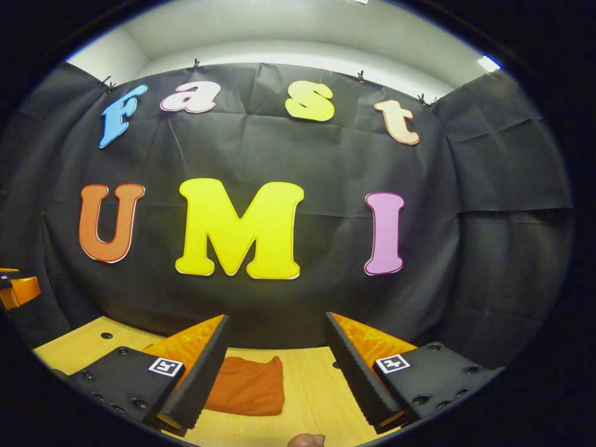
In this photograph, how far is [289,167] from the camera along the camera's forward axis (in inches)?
24.35

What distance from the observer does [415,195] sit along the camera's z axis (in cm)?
72.1

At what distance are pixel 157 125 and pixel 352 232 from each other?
83.4 centimetres

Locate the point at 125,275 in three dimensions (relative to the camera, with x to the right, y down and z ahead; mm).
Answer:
(-591, 205, 470)

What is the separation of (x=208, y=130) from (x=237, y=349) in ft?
2.939

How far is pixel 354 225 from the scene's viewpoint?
66.8 centimetres

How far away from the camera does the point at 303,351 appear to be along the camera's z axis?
0.604 metres

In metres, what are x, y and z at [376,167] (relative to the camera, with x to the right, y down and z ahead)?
(0.302, -0.240, 0.689)

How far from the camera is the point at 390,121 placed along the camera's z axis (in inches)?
28.38

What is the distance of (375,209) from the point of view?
0.679 meters

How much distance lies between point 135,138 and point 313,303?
3.045 feet

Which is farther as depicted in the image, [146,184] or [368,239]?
[368,239]

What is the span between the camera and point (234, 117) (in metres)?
0.582

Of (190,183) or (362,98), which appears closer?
(190,183)

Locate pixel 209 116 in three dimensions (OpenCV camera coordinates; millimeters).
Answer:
(-297, -433, 555)

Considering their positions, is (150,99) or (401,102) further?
(401,102)

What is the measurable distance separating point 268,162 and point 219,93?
418 millimetres

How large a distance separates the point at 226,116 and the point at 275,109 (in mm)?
177

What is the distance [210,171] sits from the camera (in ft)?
1.847

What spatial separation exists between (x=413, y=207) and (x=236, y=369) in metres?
0.922

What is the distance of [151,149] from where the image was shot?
1.648ft
